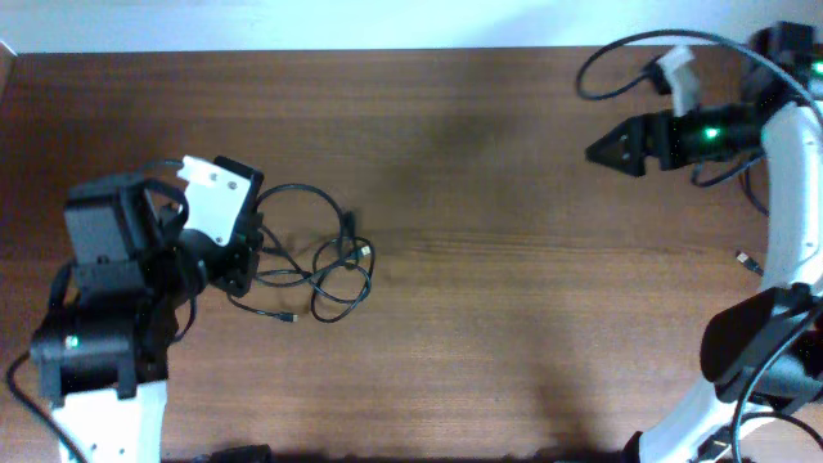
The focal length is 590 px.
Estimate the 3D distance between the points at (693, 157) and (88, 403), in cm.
62.9
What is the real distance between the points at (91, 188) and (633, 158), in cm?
54.1
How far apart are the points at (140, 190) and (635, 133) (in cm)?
50.2
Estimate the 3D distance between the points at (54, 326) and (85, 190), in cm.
10.5
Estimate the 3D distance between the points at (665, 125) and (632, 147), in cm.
4.2
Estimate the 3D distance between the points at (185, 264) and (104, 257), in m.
0.08
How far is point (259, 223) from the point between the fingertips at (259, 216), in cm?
0.9
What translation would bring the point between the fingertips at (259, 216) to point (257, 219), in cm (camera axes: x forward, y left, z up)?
-1.5, -0.3, -0.3
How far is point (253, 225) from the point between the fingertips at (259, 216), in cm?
1.6
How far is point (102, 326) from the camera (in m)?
0.41
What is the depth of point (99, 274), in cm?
44.5
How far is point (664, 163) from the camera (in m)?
0.65
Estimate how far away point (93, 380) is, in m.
0.40
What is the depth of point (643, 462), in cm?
66.7
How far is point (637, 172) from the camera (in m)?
0.66
